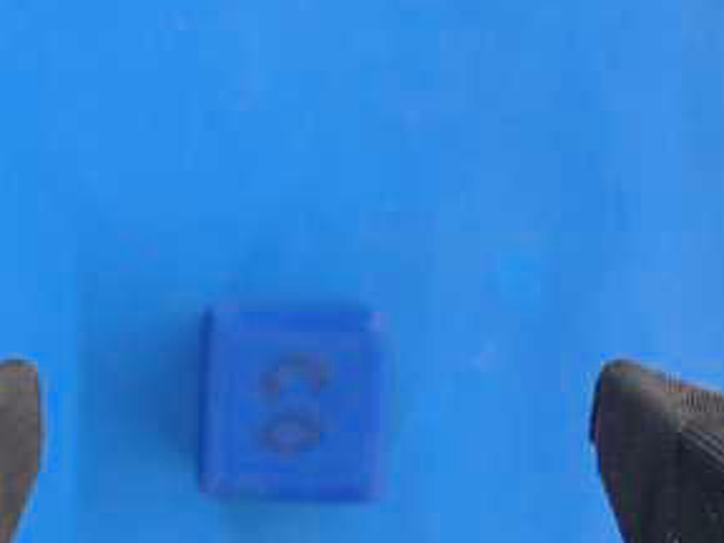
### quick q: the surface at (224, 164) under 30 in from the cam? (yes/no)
yes

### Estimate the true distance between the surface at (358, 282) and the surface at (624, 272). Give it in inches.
2.4

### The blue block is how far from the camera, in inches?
12.4

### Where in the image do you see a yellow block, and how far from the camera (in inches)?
not in the image

